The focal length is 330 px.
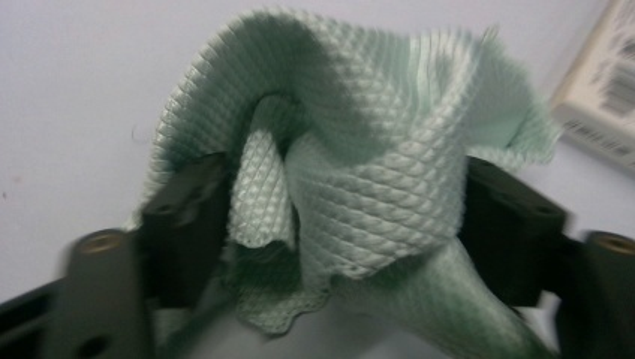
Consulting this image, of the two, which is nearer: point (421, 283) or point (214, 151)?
point (421, 283)

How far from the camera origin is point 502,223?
7.1 cm

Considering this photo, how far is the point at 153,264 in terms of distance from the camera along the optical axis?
0.07 meters

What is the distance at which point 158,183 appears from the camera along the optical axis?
0.09 meters

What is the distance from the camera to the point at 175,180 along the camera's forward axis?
7.9 cm

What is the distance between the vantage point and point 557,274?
0.07 metres

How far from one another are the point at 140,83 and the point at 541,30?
0.20 metres

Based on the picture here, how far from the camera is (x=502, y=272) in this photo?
0.234 feet

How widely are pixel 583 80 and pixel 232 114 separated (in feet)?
0.46

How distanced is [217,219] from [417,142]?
50 mm

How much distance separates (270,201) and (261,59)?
0.120ft

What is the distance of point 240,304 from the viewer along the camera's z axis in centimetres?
9.5

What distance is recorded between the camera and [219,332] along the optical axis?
3.90 inches

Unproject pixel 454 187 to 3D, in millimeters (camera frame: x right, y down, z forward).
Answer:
(30, 2, 71)

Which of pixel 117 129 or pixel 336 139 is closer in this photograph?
pixel 336 139

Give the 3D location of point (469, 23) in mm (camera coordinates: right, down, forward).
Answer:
(79, -82, 168)

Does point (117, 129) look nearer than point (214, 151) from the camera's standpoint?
No
